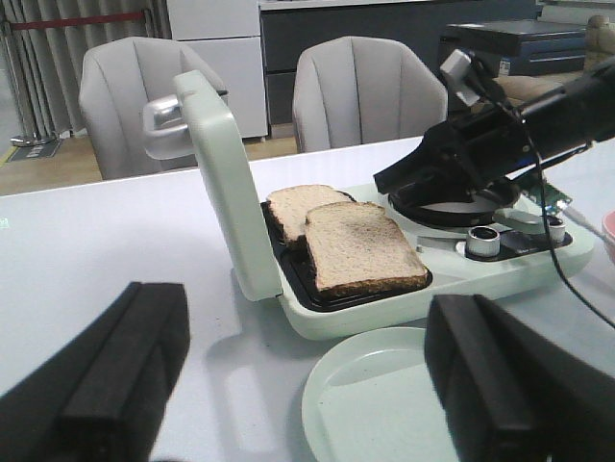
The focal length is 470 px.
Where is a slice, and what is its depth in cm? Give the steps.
Pixel: (361, 254)
Opposite edges: (310, 252), (407, 243)
Size in the image = sqrt((407 - 310)**2 + (252 - 243)**2) = 97 px
Physical size ~ 10.2 cm
Depth = focal length * physical size / size in the image = 470 * 10.2 / 97 = 49.4 cm
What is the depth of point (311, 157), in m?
0.95
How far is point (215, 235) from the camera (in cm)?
67.8
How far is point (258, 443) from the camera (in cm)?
37.2
